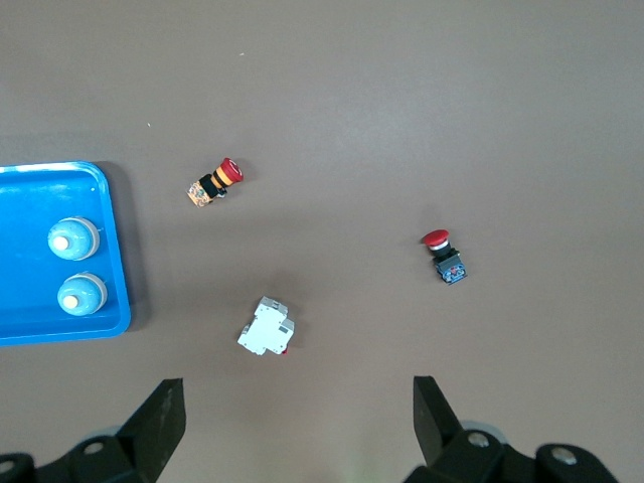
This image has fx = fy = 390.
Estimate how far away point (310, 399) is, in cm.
64.9
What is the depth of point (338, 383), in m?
0.644
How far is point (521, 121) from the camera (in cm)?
56.6
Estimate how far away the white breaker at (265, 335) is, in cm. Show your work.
Real size ~ 8.2 cm
Edges: (257, 353), (281, 304)
Apparent size = sqrt((281 - 257)**2 + (353 - 304)**2) = 55 px
Distance = focal length * real size / apparent size = 390 * 8.2 / 55 = 58.1 cm
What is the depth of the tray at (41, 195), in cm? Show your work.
Real size ~ 26.4 cm
Edges: (52, 163), (66, 340)
Apparent size = sqrt((66 - 52)**2 + (340 - 163)**2) = 178 px
Distance = focal length * real size / apparent size = 390 * 26.4 / 178 = 57.8 cm
